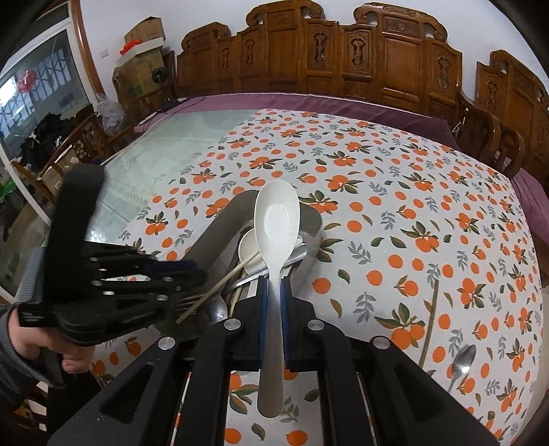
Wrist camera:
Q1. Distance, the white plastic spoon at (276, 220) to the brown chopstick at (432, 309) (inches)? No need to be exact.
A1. 9

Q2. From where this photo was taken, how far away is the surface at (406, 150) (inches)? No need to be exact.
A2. 16

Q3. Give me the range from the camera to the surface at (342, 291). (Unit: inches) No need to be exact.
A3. 9

